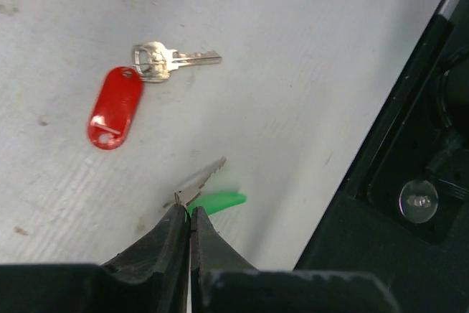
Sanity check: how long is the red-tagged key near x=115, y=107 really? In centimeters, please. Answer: Roughly 4.9 centimeters
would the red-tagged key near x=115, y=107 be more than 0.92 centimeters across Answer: Yep
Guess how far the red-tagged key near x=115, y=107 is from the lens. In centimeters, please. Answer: Roughly 17.5 centimeters
